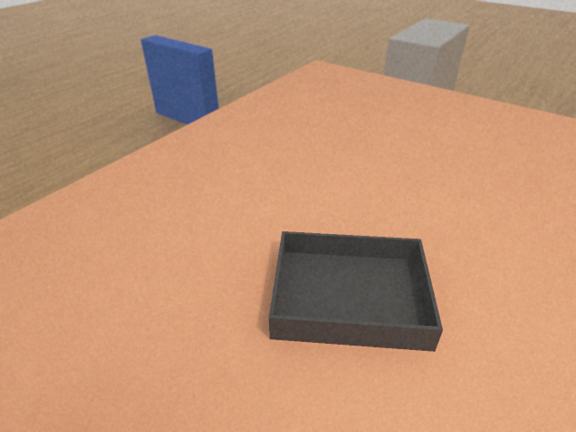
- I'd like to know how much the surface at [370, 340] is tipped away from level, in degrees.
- 90°
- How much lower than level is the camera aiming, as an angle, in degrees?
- 39°
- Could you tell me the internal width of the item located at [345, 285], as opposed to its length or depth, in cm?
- 7.1 centimetres
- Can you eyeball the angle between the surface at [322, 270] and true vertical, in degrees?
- 90°
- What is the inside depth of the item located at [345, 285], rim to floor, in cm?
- 1.8 centimetres
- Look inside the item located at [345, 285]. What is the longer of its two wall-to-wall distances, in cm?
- 9.2 centimetres
